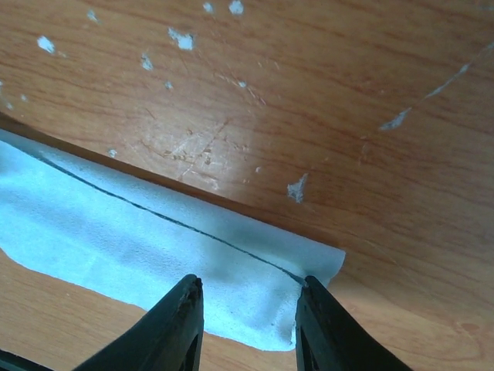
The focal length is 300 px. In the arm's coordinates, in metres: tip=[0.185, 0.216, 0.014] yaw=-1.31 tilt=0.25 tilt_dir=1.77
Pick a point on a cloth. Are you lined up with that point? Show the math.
Cloth: at (82, 223)
Where the gripper would land: (255, 275)
Gap right in the picture ≈ -0.064 m
Gap up in the picture ≈ 0.011 m
Picture right, in the arm's axes = (cos(yaw), sin(yaw)) = (cos(-1.31), sin(-1.31)) = (0.258, -0.966)
Picture up, in the arm's axes = (-sin(yaw), cos(yaw)) = (0.966, 0.258)
Move = gap right × picture right + gap up × picture up = -0.064 × (0.258, -0.966) + 0.011 × (0.966, 0.258) = (-0.006, 0.065) m
Goal = tip + move = (0.185, 0.216) + (-0.006, 0.065) = (0.179, 0.281) m
Length of the move = √((-0.006)² + 0.065²) = 0.065 m
Lined up (within 0.02 m)? 0.065 ≥ 0.02, so no
